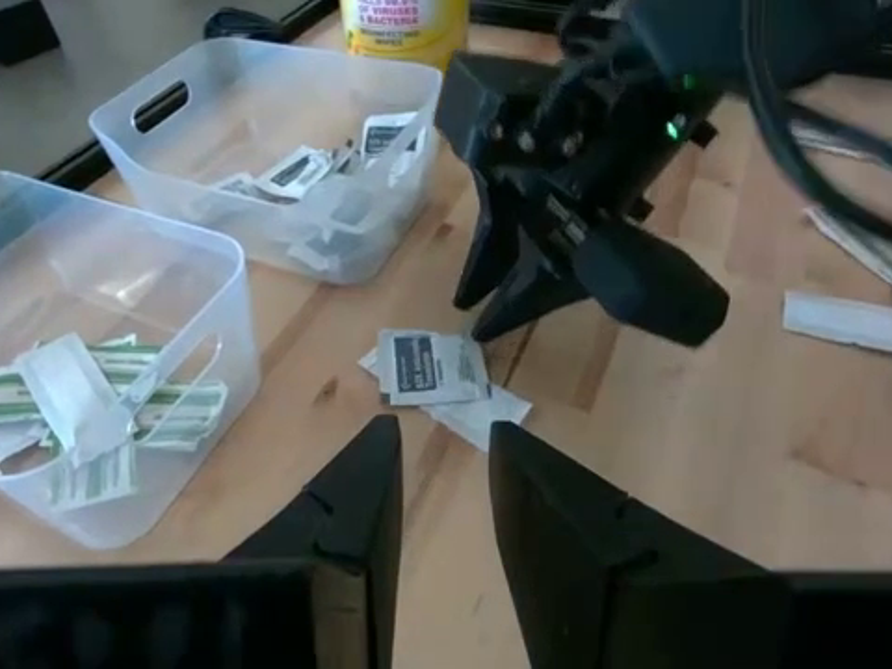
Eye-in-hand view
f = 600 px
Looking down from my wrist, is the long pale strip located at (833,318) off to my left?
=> No
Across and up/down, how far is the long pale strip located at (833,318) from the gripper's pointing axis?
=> Move the gripper 0.230 m to the right and 0.046 m down.
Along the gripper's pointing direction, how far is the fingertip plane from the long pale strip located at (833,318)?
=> 0.217 m more.
